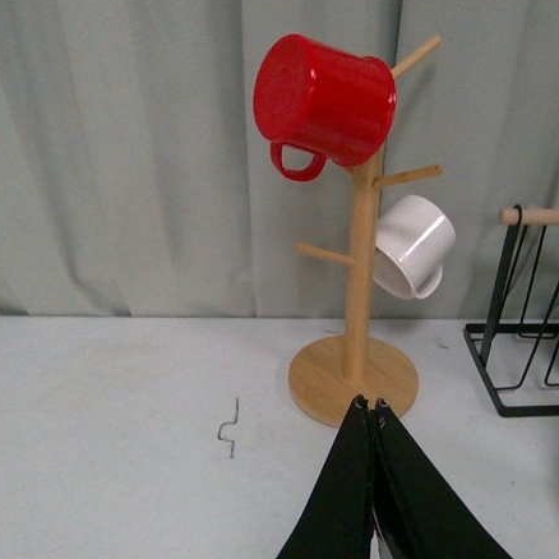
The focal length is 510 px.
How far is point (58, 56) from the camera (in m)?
0.406
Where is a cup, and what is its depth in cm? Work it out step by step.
Position in the image: (326, 101)
Endpoints: (254, 94), (387, 134)
Span in the image = sqrt((387 - 254)^2 + (134 - 94)^2) = 139 px
Physical span ≈ 9.0 cm
Distance = focal length * physical span / span in the image = 510 * 9.0 / 139 = 33.0 cm
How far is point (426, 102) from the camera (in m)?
0.426
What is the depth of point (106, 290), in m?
0.557
